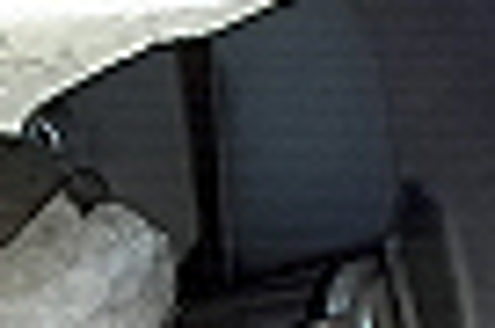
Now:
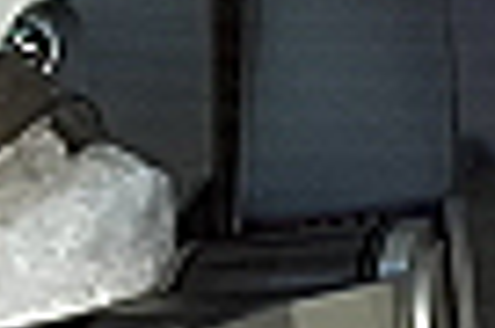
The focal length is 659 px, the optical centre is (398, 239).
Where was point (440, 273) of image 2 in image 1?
[385, 303]
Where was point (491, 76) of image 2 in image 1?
[419, 121]
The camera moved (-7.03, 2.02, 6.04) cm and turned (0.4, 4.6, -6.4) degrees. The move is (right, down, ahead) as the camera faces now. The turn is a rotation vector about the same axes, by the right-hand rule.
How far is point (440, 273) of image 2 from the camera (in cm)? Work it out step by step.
In image 1: (385, 303)
Lens distortion: small
Corrected for the turn = (385, 303) rotated by (-0.4, -4.6, 6.4) degrees = (325, 303)
Disparity in x = 325 - 440 = -115 px
Pixels from centre = 325 - 398 = -73 px
Depth = (focal length * move right - pixels from centre * move ahead) / disparity = (659 * (-7.03) - (-73) * 6.04) / (-115) = (-4632.77 - (-440.92)) / (-115) = -4191.85 / (-115) = 36.5 cm
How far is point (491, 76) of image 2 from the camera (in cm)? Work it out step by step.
In image 1: (419, 121)
Lens distortion: small
Corrected for the turn = (419, 121) rotated by (-0.4, -4.6, 6.4) degrees = (379, 126)
Disparity in x = 379 - 491 = -112 px
Pixels from centre = 379 - 398 = -19 px
Depth = (focal length * move right - pixels from centre * move ahead) / disparity = (659 * (-7.03) - (-19) * 6.04) / (-112) = (-4632.77 - (-114.76)) / (-112) = -4518.01 / (-112) = 40.3 cm
